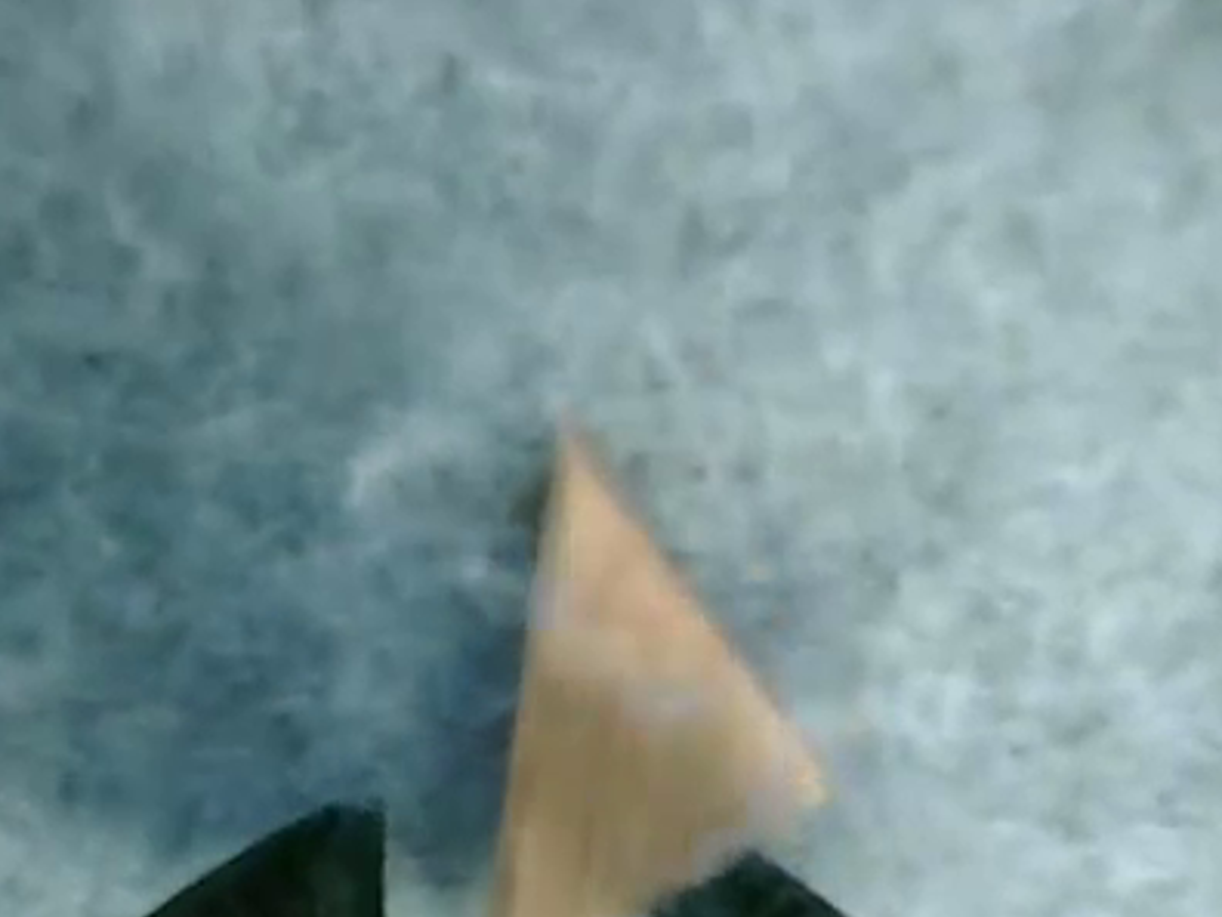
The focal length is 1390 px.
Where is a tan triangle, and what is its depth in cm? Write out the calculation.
Location: (634, 736)
Edge pixels: (517, 717), (816, 759)
Apparent span = sqrt((816 - 517)^2 + (759 - 717)^2) = 302 px
Actual span ≈ 2.5 cm
Depth = focal length * actual span / apparent span = 1390 * 2.5 / 302 = 11.5 cm
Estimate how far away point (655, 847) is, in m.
0.116
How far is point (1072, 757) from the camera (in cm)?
11.3
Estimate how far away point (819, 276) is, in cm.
9.7
